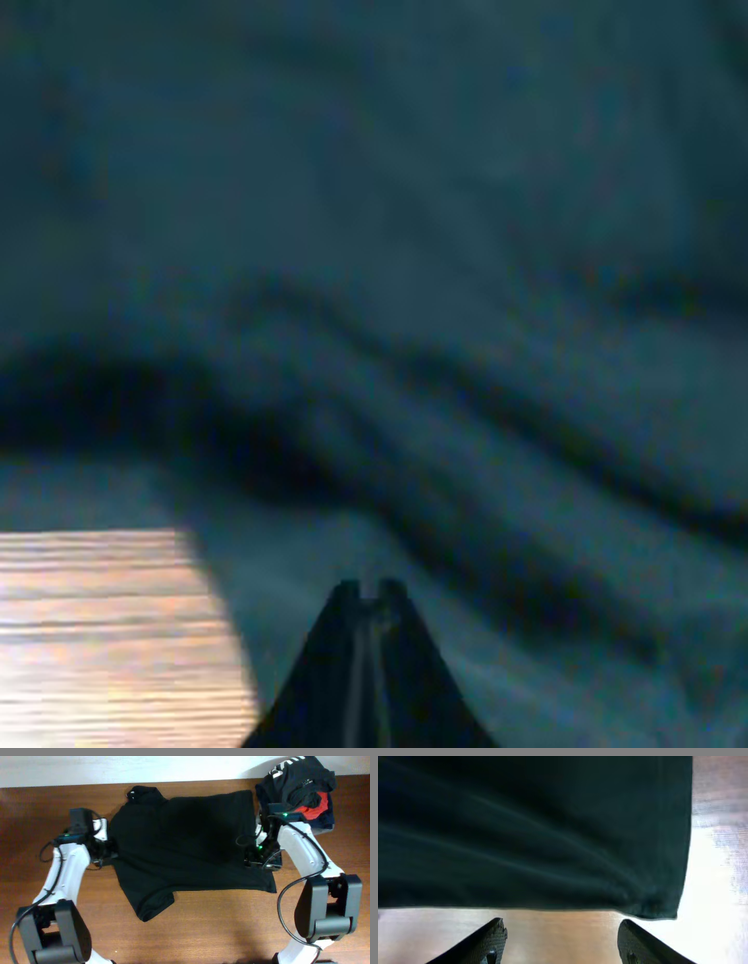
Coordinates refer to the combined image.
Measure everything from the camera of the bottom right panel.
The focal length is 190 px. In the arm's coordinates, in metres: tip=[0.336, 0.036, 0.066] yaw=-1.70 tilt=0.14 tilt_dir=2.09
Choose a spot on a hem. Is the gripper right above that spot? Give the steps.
Hem: pixel (551, 907)
Going straight down, the gripper lands at: (571, 856)
Offset right in the image ≈ -0.019 m
Offset up in the image ≈ -0.062 m
Image right, in the arm's axes = (cos(yaw), sin(yaw)) = (cos(-1.70), sin(-1.70)) = (-0.129, -0.992)
Image up, in the arm's axes = (-sin(yaw), cos(yaw)) = (0.992, -0.129)
Move = offset right · image right + offset up · image up = -0.019 · (-0.129, -0.992) + (-0.062) · (0.992, -0.129) = (-0.059, 0.027) m
New position = tip + move = (0.336, 0.036) + (-0.059, 0.027) = (0.277, 0.063) m
Length of the move = √((-0.059)² + 0.027²) = 0.065 m
Lined up (within 0.02 m)? 0.065 ≥ 0.02, so no
